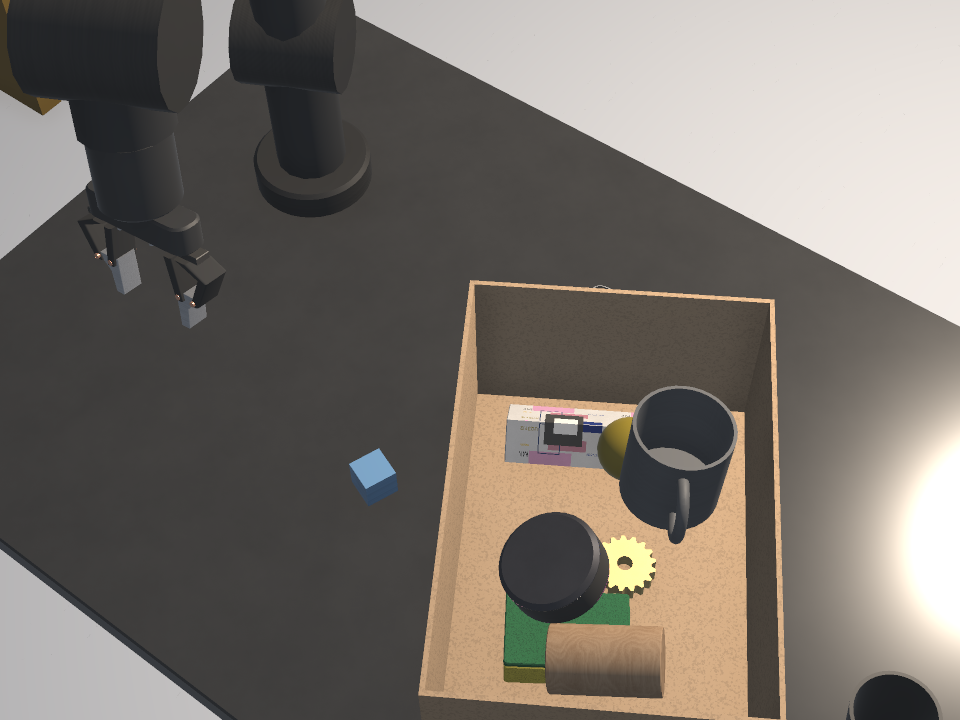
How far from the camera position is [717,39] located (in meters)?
2.624

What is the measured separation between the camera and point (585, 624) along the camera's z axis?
1.175 meters

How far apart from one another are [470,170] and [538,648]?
1.887ft

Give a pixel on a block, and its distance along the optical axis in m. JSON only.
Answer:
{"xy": [373, 477], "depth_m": 1.324}

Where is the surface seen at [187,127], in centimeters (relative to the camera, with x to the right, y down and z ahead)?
(-32.1, -25.5, 162.5)

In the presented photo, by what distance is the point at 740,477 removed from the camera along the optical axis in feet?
4.430

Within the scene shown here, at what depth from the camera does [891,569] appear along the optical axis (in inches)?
51.06

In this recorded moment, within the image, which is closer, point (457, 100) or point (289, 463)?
point (289, 463)

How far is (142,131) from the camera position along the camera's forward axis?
3.300 feet

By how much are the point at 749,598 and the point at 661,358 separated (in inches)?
8.96

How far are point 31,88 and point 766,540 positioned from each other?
64.6cm

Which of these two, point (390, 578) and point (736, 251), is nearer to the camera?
point (390, 578)

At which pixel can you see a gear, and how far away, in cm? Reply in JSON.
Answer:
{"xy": [637, 565], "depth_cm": 128.4}

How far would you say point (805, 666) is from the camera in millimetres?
1245

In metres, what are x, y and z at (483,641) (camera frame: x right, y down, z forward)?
(0.003, 0.240, 1.260)

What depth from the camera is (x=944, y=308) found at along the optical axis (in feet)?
7.441

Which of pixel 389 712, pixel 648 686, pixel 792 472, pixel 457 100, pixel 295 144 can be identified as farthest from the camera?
pixel 457 100

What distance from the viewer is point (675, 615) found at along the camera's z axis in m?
1.271

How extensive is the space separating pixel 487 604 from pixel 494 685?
75 mm
